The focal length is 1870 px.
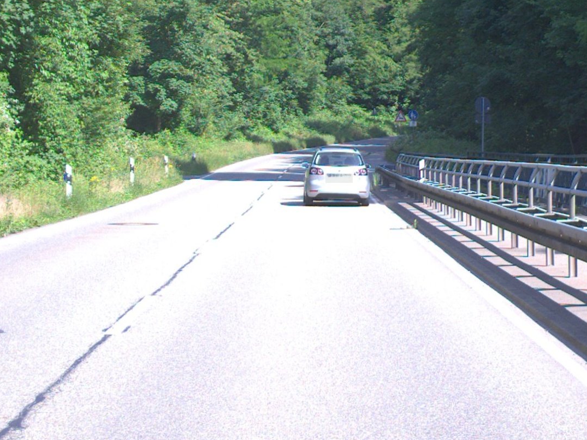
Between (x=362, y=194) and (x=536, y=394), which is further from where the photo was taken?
(x=362, y=194)

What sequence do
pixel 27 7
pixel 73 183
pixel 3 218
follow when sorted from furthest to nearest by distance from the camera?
pixel 73 183
pixel 27 7
pixel 3 218

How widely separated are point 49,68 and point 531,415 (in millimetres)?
37361

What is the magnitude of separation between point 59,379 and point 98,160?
40.0m

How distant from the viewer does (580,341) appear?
14858 mm

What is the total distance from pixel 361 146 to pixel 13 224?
1862 cm

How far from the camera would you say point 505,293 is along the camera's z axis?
19690mm

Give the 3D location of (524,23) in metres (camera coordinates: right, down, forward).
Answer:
(9.04, -7.63, 72.91)

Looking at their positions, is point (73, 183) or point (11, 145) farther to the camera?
point (73, 183)

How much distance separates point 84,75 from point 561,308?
118 ft

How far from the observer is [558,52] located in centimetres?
7288

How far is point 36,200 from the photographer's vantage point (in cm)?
3787

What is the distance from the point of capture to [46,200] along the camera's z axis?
38.7 m

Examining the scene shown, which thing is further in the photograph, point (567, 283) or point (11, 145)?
point (11, 145)

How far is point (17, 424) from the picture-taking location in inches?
415

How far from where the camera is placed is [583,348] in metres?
14.4

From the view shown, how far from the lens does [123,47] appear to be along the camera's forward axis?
59.5 m

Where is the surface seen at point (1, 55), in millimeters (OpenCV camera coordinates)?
(-6747, -3787, 43394)

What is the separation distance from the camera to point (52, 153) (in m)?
45.0

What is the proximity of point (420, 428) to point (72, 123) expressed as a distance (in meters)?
39.1

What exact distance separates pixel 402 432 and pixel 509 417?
31.9 inches

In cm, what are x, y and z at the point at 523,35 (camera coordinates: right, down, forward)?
(912, -728, 7375)

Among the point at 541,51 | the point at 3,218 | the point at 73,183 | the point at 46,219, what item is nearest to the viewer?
the point at 3,218
